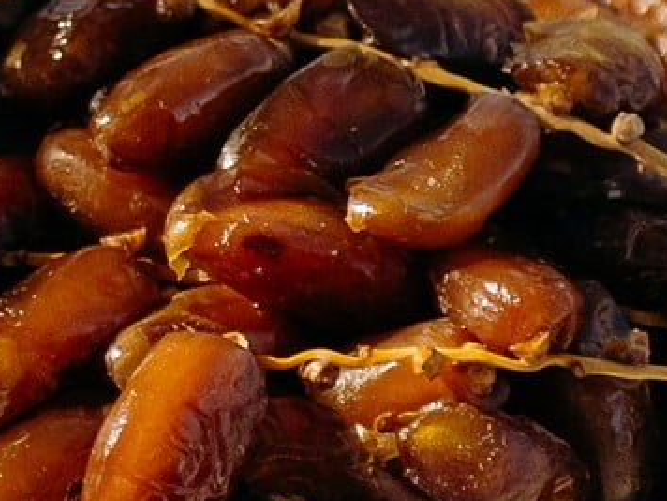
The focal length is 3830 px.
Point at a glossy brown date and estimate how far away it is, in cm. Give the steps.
Location: (293, 259)
Edge pixels: (169, 226), (411, 291)
Size in the image = sqrt((411 - 169)^2 + (291 - 226)^2) = 251 px
Actual size: about 3.7 cm
Depth = focal length * actual size / size in the image = 3830 * 3.7 / 251 = 56.5 cm
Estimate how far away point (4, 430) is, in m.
0.567
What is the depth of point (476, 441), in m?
0.552
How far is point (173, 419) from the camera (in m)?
0.549
